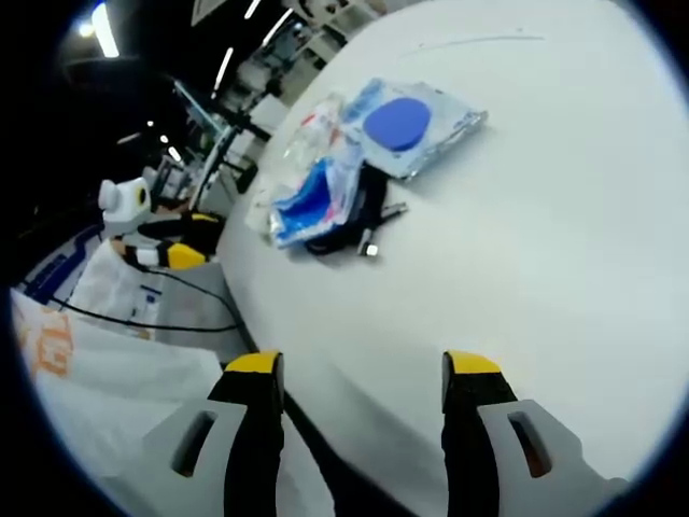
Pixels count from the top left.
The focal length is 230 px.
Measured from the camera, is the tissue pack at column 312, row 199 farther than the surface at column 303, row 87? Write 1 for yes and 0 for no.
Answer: 0
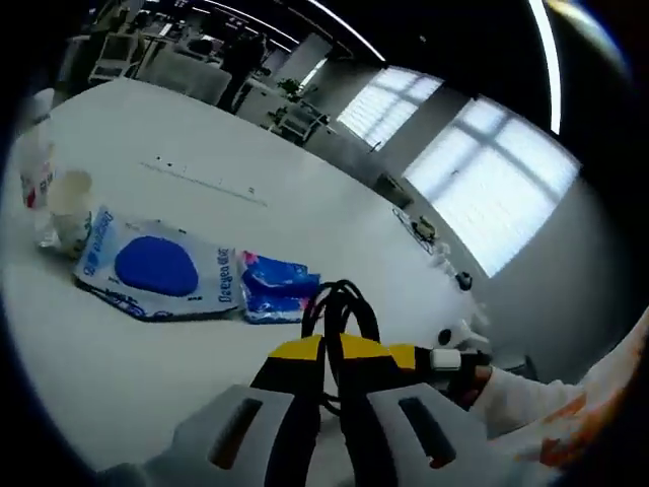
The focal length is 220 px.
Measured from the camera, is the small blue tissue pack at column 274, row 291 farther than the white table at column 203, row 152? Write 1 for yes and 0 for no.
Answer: 0
